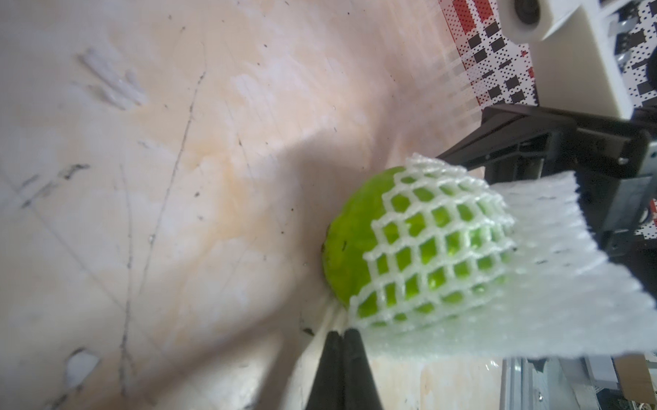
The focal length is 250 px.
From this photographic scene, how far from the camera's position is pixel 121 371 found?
2.69 inches

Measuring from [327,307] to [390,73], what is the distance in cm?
20.6

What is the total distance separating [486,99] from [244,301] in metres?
0.649

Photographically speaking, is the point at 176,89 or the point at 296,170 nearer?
the point at 176,89

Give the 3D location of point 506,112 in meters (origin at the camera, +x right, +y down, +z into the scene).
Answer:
(0.118, -0.058, 0.158)

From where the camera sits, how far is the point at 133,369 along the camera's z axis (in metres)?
0.070

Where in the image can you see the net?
(442, 250)

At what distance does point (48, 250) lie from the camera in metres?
0.065

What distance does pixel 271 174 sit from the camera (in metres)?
0.114

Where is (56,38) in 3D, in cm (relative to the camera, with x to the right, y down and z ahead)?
(-7.9, -4.5, 7.6)

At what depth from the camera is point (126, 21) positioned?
90 mm

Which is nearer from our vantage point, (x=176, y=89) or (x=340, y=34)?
(x=176, y=89)

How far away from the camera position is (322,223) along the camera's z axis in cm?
12.7

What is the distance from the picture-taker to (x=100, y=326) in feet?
0.223

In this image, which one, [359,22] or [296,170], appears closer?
[296,170]

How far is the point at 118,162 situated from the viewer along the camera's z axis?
0.079m

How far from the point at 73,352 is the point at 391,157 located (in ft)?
0.602

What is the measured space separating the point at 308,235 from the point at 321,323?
0.038 metres
